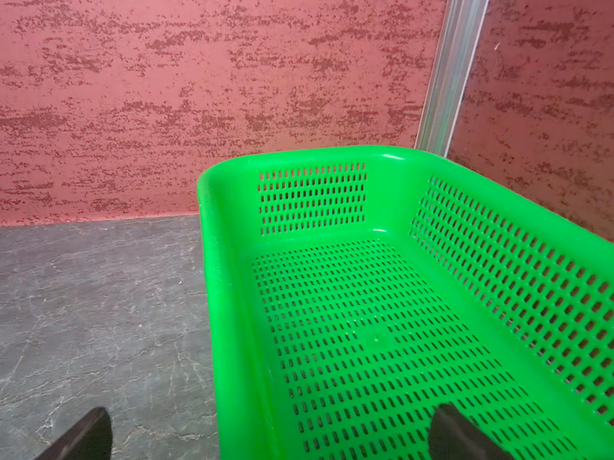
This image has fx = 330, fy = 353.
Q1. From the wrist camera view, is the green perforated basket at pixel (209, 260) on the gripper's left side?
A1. yes

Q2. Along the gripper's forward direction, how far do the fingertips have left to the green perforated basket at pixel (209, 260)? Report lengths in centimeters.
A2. ~11.5 centimeters

